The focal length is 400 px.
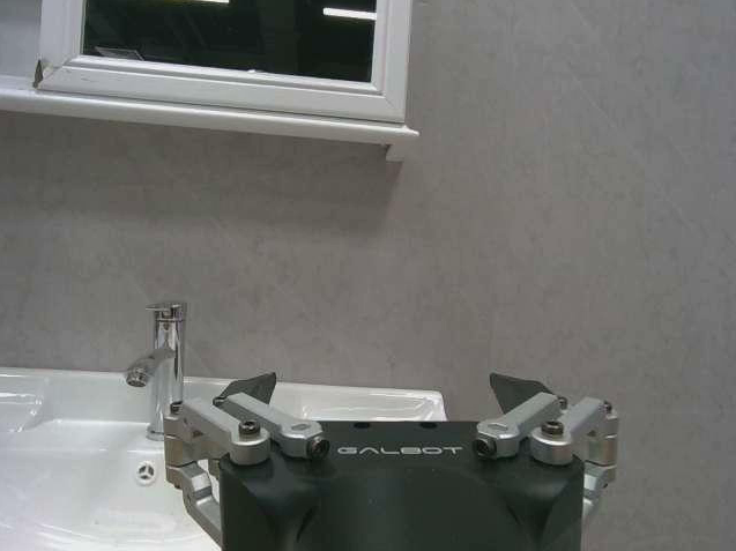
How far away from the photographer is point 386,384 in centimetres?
64.1

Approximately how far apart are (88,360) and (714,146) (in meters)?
1.096

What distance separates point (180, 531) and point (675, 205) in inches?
35.51

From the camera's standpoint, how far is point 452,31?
25.65 inches

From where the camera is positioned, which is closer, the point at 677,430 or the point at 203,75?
the point at 203,75

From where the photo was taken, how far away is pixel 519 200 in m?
0.663

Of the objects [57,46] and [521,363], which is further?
[521,363]

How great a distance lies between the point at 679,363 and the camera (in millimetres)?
681

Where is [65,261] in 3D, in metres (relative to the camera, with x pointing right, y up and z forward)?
(-0.469, 0.021, 0.600)

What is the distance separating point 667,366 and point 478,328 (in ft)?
1.117

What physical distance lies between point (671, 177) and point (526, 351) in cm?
39.6

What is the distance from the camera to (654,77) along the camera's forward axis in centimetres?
67.6

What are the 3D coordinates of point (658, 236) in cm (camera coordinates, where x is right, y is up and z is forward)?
(50.0, 6.8, 68.0)

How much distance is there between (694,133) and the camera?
0.682m

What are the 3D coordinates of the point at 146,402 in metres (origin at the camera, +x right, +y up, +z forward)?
(-0.335, -0.192, 0.590)

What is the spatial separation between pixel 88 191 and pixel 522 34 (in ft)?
2.465

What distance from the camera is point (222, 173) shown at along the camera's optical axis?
62.4 centimetres

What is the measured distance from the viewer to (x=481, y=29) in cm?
65.5

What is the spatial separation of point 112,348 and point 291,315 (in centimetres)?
28.0

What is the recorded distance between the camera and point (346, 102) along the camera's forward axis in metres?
0.544
